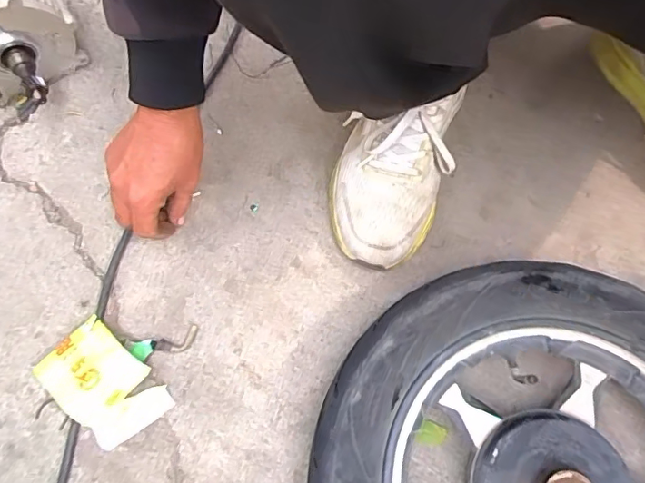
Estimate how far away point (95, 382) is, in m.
0.444
